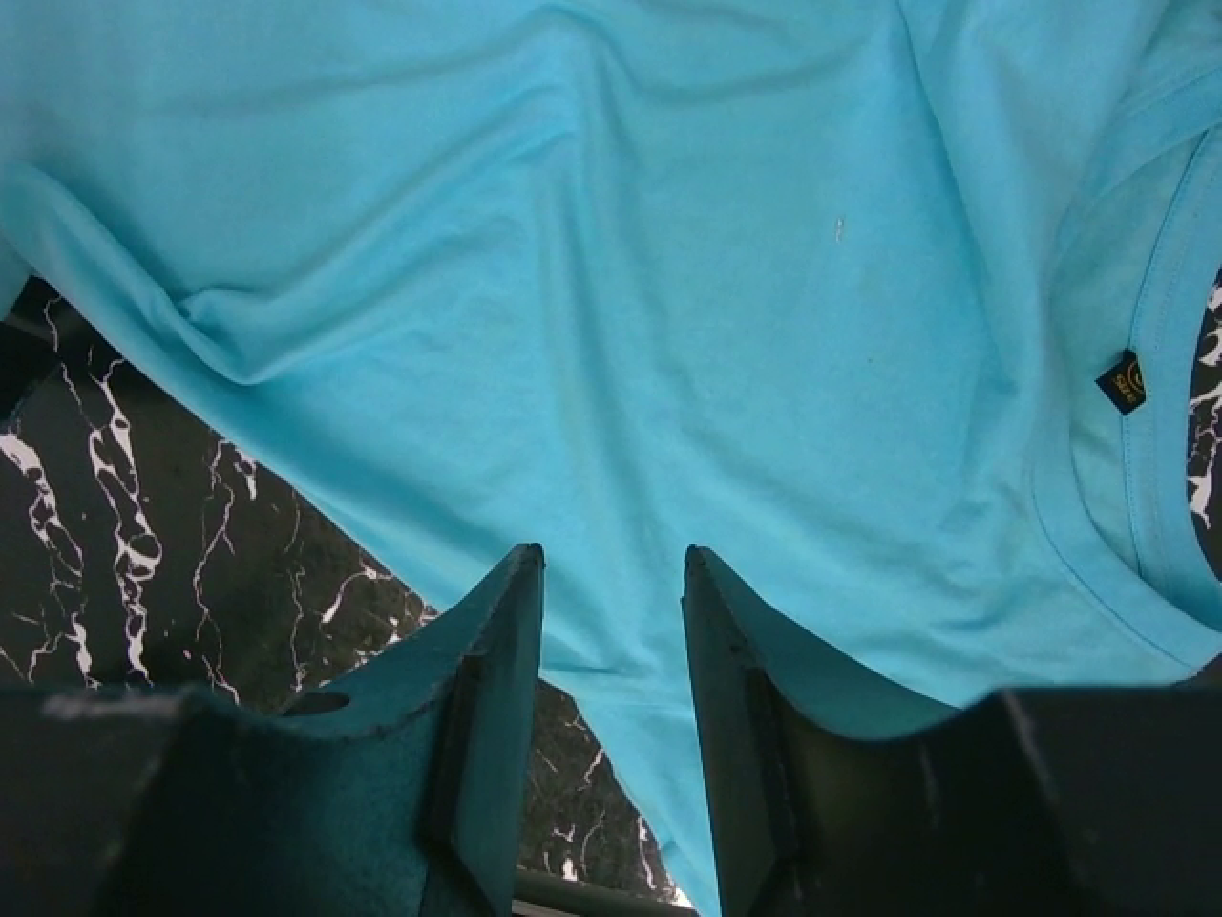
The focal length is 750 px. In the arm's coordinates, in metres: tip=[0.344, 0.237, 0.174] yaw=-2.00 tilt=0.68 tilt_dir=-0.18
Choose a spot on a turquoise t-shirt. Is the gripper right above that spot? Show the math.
Turquoise t-shirt: at (613, 281)
Spot straight below the gripper: (691, 430)
Gap right in the image ≈ -0.030 m
Gap up in the image ≈ 0.059 m
Image right, in the arm's axes = (cos(yaw), sin(yaw)) = (cos(-2.00), sin(-2.00)) = (-0.416, -0.909)
Image up, in the arm's axes = (-sin(yaw), cos(yaw)) = (0.909, -0.416)
Move = gap right × image right + gap up × image up = -0.030 × (-0.416, -0.909) + 0.059 × (0.909, -0.416) = (0.066, 0.003) m
Goal = tip + move = (0.344, 0.237) + (0.066, 0.003) = (0.410, 0.240) m
Length of the move = √(0.066² + 0.003²) = 0.066 m
Lined up (within 0.02 m)? 0.066 ≥ 0.02, so no
